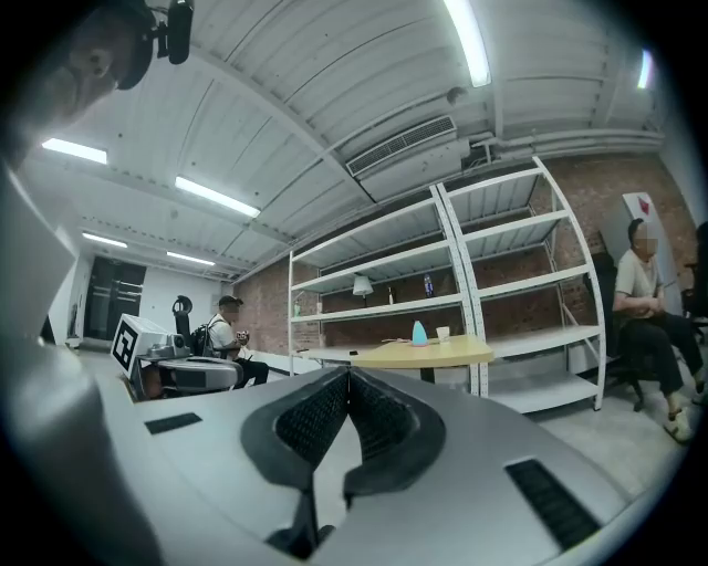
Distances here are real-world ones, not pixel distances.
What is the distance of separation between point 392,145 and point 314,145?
809mm

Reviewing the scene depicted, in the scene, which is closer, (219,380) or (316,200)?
(219,380)

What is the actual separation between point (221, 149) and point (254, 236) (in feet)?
6.723

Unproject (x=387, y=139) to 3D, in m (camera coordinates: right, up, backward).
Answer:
(0.425, 1.665, -1.550)

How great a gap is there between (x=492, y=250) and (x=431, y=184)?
1.092 metres

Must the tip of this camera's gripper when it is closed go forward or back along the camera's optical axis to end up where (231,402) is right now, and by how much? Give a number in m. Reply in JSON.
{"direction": "back", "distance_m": 0.054}

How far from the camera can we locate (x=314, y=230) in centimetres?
295.3

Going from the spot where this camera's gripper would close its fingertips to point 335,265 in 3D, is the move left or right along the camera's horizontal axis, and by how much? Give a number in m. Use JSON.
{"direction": "left", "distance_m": 0.227}

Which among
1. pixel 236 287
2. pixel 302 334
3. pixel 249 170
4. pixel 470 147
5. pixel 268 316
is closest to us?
pixel 470 147

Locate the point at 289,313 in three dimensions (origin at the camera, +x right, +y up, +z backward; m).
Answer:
(-0.791, -0.376, -2.066)

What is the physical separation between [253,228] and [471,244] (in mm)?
3251

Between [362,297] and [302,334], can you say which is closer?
[362,297]

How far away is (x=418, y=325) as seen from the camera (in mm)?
882

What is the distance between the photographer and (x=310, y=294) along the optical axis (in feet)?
9.309

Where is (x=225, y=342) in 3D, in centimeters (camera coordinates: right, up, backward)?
(-111.7, -51.6, -124.2)

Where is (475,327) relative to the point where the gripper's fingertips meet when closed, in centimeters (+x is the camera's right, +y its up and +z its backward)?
(84.2, -24.0, -84.8)

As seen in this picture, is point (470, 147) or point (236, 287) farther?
point (236, 287)

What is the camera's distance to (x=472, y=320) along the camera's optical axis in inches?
37.58

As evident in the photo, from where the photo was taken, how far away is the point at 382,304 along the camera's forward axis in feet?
6.771

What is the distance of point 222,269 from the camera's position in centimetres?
440.5

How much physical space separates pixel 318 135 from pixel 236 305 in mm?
2009

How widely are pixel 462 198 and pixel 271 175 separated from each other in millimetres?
2248

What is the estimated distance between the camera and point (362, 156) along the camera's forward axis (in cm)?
159.1

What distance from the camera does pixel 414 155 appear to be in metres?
1.484

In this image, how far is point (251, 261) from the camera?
441.8 centimetres

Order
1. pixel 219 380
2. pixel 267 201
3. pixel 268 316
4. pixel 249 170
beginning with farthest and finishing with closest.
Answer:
pixel 268 316
pixel 267 201
pixel 249 170
pixel 219 380

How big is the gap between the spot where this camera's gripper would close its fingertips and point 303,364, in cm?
297.0
